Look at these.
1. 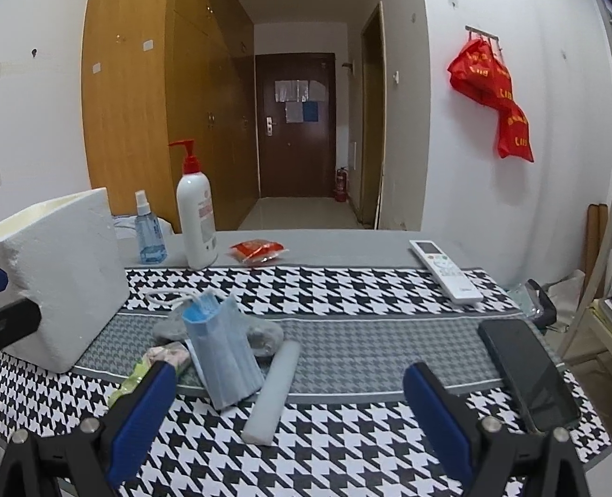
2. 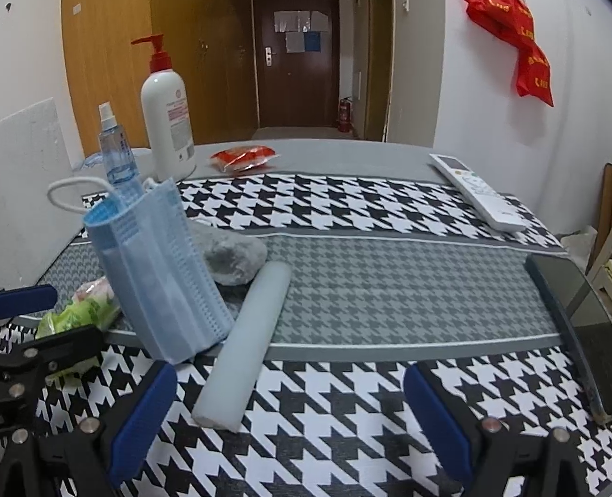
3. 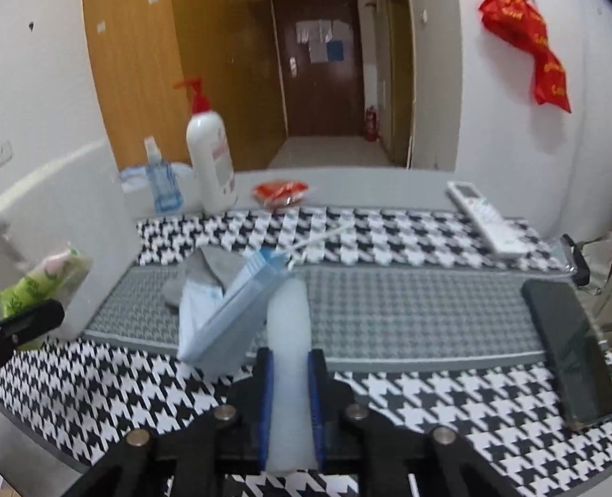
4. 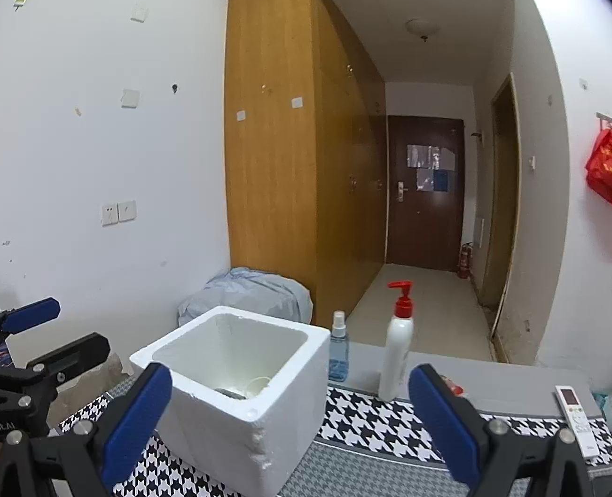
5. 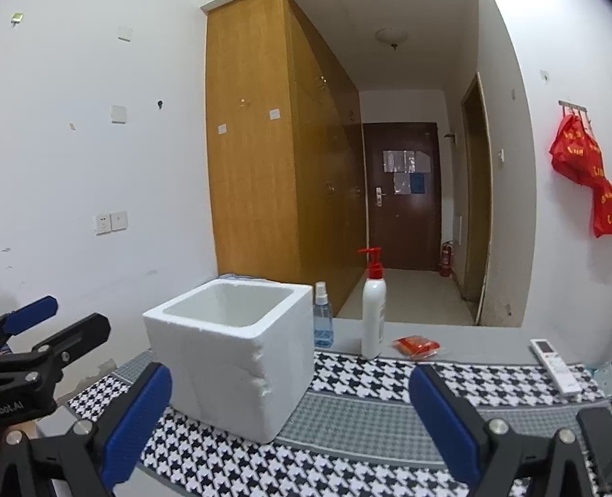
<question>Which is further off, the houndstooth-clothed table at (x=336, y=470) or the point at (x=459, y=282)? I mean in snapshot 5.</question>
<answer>point at (x=459, y=282)</answer>
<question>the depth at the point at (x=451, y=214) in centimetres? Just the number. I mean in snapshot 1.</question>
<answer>132.1</answer>
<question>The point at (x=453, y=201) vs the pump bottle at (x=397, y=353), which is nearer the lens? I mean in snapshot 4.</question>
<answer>pump bottle at (x=397, y=353)</answer>
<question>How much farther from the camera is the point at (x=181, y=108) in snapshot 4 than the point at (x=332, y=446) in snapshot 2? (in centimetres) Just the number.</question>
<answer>119.9</answer>
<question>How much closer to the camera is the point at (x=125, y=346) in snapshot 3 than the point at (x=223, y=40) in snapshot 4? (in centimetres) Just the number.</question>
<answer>125.2</answer>
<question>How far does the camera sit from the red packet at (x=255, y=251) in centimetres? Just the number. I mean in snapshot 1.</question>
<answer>43.3</answer>
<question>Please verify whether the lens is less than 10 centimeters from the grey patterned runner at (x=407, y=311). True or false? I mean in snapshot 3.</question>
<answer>False</answer>
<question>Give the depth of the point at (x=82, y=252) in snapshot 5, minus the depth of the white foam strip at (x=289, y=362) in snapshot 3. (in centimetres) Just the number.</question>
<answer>83.7</answer>
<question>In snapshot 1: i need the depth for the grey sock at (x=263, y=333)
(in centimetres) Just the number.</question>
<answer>24.5</answer>
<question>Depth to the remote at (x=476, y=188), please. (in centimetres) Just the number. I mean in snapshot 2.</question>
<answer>28.9</answer>
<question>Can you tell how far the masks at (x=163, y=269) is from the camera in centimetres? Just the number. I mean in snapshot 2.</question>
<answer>11.6</answer>
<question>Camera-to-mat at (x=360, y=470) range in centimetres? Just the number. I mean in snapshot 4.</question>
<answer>28.3</answer>
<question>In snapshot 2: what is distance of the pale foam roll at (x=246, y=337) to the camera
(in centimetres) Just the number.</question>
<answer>14.0</answer>
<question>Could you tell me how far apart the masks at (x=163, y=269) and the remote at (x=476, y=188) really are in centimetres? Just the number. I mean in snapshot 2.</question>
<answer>32.3</answer>
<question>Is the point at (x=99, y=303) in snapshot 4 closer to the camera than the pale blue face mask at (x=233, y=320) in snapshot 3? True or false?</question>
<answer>False</answer>
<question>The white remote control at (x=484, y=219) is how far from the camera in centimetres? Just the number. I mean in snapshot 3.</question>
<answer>32.2</answer>
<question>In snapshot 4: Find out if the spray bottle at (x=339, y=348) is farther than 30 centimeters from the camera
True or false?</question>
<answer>True</answer>
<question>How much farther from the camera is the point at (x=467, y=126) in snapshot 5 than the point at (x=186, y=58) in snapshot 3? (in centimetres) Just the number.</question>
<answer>118.1</answer>
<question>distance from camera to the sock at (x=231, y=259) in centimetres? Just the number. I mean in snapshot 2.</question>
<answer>16.4</answer>
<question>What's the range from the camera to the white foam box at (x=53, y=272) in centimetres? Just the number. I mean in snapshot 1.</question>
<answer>20.7</answer>
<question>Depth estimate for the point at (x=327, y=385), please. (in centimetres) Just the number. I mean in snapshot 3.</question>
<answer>9.2</answer>
